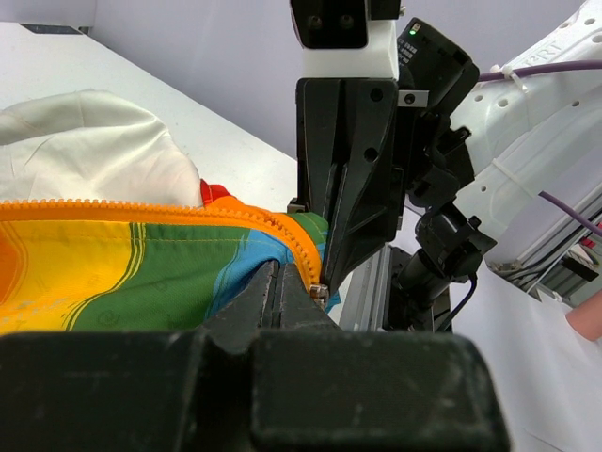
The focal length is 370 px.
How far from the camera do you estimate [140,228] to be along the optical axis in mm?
151

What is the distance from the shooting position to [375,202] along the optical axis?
0.228 metres

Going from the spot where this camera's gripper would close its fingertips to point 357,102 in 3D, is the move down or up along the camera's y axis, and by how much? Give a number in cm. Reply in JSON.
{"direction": "up", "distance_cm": 8.8}

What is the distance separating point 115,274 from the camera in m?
0.147

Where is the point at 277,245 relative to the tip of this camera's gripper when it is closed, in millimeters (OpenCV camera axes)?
(-1, -10, 0)

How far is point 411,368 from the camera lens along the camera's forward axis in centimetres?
3.3

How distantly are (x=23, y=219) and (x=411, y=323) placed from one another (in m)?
0.439

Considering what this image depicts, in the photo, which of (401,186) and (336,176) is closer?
(336,176)

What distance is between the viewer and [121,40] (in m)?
0.782

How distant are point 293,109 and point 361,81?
1.856 ft

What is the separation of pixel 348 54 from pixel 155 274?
160mm

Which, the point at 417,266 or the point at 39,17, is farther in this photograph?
the point at 39,17

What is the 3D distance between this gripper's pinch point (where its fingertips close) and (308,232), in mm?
34

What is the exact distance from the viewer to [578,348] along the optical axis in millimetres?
677

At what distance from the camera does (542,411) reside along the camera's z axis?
487 mm

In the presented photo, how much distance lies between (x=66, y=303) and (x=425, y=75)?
266mm

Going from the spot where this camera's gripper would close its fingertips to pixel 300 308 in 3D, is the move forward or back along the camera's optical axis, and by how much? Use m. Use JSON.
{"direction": "back", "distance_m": 0.054}

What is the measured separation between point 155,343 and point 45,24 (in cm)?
87.4

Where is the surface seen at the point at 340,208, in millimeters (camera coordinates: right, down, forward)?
(24, -11, 195)

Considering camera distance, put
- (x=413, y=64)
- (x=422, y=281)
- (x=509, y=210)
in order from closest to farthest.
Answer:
(x=413, y=64) < (x=509, y=210) < (x=422, y=281)

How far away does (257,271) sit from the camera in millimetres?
134

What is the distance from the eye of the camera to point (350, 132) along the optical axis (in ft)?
0.688

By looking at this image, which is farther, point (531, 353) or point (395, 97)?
point (531, 353)

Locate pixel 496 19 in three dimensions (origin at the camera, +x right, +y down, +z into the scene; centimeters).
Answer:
(33.1, -34.4, 59.8)

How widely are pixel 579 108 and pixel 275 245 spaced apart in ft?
1.262

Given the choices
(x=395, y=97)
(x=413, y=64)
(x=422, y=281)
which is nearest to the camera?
(x=395, y=97)

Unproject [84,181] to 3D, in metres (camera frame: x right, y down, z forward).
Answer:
(-0.169, -0.039, 0.295)
